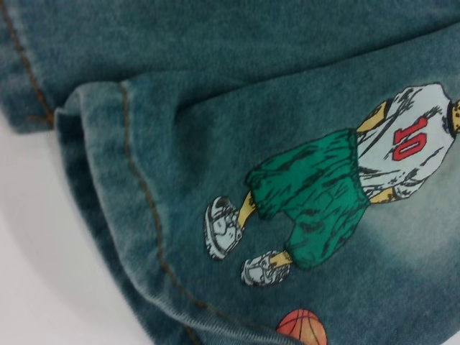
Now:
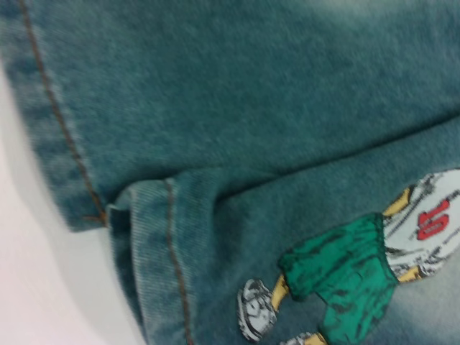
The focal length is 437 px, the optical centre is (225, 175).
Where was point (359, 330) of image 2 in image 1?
[325, 250]
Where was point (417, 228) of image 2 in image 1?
[393, 147]
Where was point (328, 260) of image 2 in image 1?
[298, 177]
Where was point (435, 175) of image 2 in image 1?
[414, 88]
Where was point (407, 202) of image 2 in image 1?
[384, 118]
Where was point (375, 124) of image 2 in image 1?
[357, 34]
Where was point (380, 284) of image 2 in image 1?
[351, 205]
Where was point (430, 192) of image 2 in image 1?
[407, 107]
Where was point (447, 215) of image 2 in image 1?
[425, 135]
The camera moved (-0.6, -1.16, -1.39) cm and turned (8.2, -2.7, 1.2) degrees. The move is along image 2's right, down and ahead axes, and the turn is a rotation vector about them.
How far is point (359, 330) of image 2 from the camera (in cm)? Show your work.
Match in image 1: (325, 250)
Lens distortion: small
With the camera's turn undone = (325, 250) rotated by (-8.2, 2.7, -1.2) degrees = (353, 315)
Parallax in y = 315 - 330 = -15 px
Pixels from centre = 315 - 175 = 140 px
Depth = (focal length * move down - pixels from centre * move ahead) / parallax = (437 * (-1.16) - 140 * (-1.39)) / (-15) = (-506.92 - (-194.6)) / (-15) = -312.32 / (-15) = 20.8 cm
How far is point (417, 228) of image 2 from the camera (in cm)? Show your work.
Match in image 1: (393, 147)
Lens distortion: small
With the camera's turn undone = (393, 147) rotated by (-8.2, 2.7, -1.2) degrees = (417, 206)
Parallax in y = 206 - 228 = -22 px
Pixels from centre = 206 - 175 = 31 px
Depth = (focal length * move down - pixels from centre * move ahead) / parallax = (437 * (-1.16) - 31 * (-1.39)) / (-22) = (-506.92 - (-43.09)) / (-22) = -463.83 / (-22) = 21.1 cm
